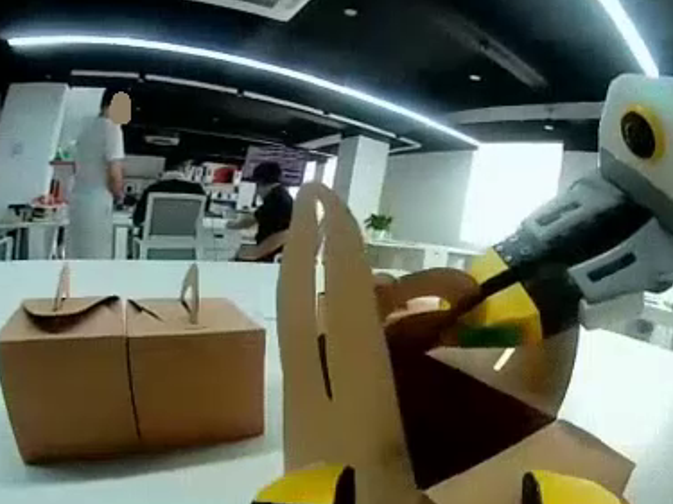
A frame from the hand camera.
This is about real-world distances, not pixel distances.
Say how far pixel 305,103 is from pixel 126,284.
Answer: 460 cm
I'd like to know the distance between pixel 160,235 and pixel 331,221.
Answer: 263 cm
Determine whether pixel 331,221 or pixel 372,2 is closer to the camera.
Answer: pixel 331,221
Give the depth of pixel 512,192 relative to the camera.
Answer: 445 cm
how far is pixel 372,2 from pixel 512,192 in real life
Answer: 308 cm
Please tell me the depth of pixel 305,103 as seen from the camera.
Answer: 479 cm
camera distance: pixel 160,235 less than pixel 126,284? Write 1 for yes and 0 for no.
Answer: 0
